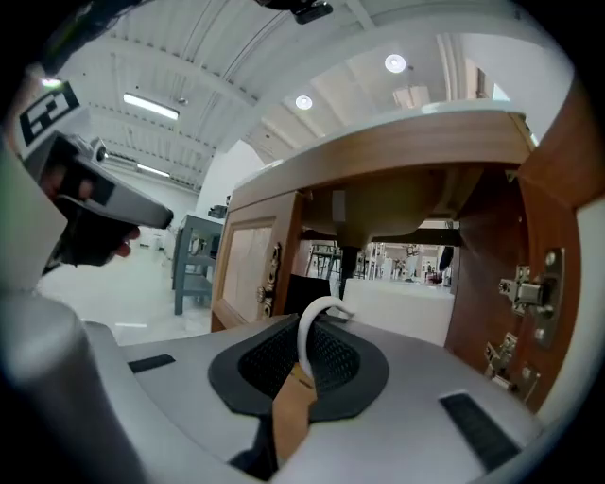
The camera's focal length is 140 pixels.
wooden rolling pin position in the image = Not in the image
the spot at pixel (x=277, y=302) vs the drain pipe @ (x=350, y=257) nearer camera = The spot at pixel (x=277, y=302)
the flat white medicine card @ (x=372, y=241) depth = Not in view
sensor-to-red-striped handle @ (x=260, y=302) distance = No red-striped handle visible
